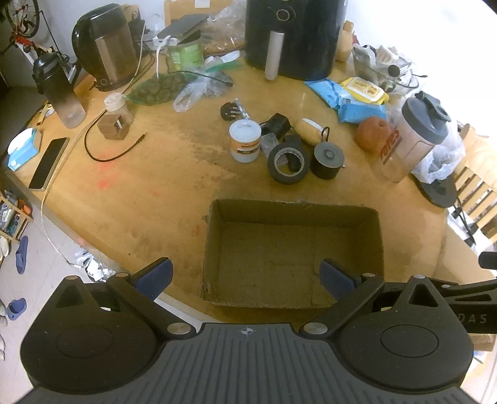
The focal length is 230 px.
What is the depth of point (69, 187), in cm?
38.9
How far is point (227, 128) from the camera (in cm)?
45.6
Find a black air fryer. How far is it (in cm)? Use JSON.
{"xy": [303, 30], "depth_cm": 41.1}
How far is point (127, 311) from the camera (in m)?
0.074
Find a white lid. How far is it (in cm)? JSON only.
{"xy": [114, 101], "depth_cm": 39.8}
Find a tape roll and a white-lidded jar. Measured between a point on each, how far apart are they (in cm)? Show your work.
Tape roll: pixel (282, 149), depth ≈ 38.7 cm
White-lidded jar: pixel (244, 131), depth ≈ 37.4 cm
Difference in the image plane ≈ 7.1 cm
Depth difference = 38.7 - 37.4 = 1.3 cm
Total distance = √(difference in the image plane² + depth difference²) = √(7.1² + 1.3²) = 7.2 cm
